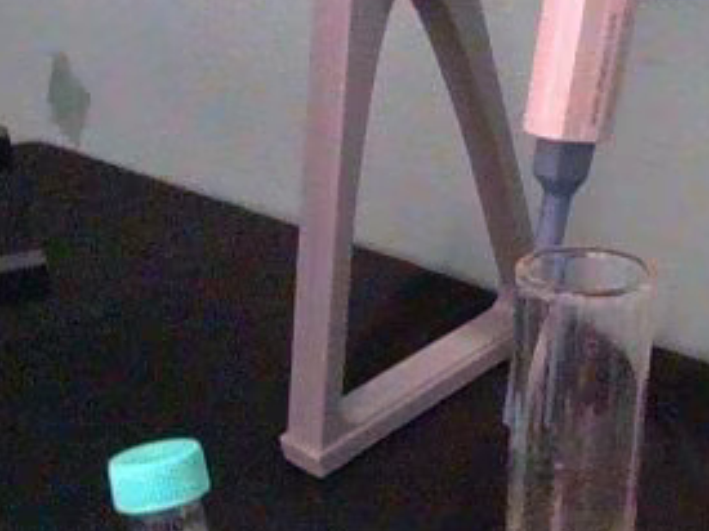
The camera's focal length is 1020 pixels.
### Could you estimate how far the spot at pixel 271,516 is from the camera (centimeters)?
41.4 cm

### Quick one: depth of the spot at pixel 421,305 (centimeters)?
56.5 cm

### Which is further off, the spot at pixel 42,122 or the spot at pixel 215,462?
The spot at pixel 42,122

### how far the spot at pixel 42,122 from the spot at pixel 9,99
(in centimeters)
5.2 cm

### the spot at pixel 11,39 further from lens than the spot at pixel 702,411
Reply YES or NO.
YES

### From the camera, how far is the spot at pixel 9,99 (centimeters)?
95.4 cm

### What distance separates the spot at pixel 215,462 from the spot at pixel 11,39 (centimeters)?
57.3 cm

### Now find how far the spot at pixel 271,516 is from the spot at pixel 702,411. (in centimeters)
19.3 cm

